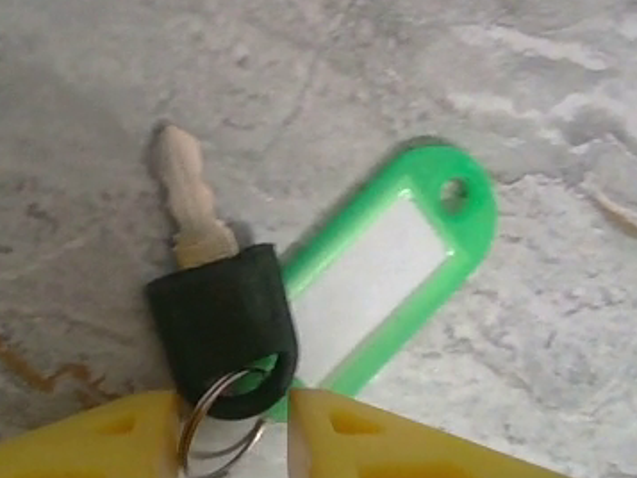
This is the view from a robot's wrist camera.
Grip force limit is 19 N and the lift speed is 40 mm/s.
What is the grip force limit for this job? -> 19 N
How far is it, along the gripper's heading, from the fingertips to the green tag at (382, 266), in inches? -> About 0.8 in.
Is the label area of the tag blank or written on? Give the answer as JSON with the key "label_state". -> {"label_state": "blank"}
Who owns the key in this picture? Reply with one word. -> Unknown
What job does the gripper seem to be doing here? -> It seems to be picking up or putting down a key by its metal ring.
